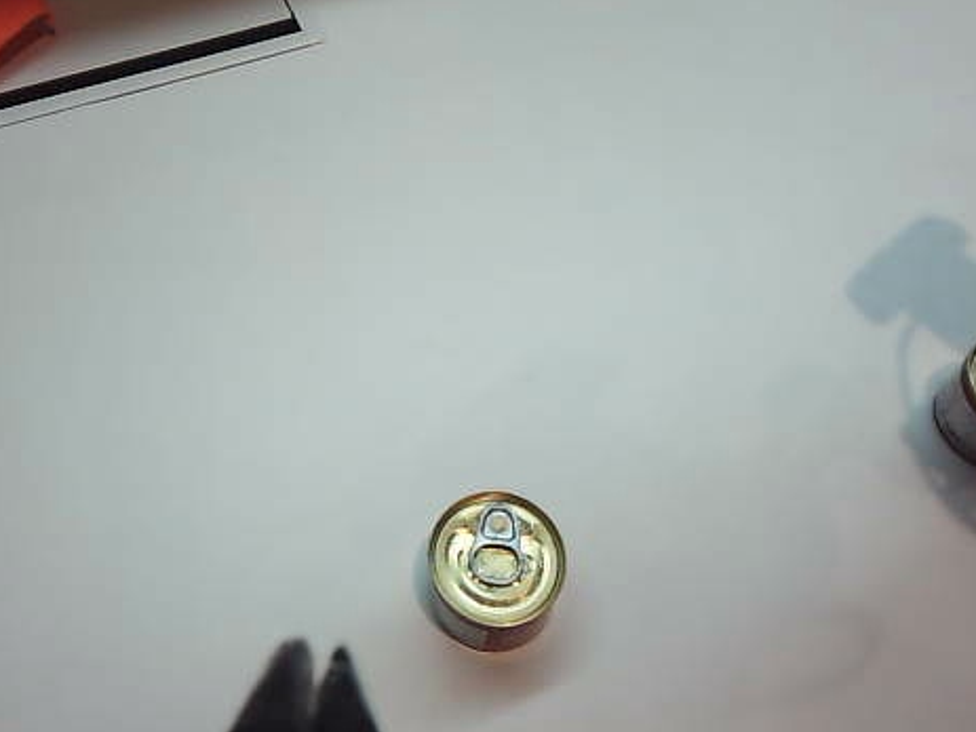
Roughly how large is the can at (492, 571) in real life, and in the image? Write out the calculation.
Physical size: about 4.8 cm
Edge pixels: (428, 571), (563, 571)
Size in pixels = 563 - 428 = 135 px
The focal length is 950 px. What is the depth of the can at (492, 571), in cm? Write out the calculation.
Distance from the camera = focal length * physical size / size in pixels = 950 * 4.8 / 135 = 33.8 cm
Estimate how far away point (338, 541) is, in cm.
41.9
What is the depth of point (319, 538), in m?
0.420
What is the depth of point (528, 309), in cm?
48.9
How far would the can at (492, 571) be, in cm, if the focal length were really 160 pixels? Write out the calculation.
Distance from the camera = focal length * physical size / size in pixels = 160 * 4.8 / 135 = 5.7 cm
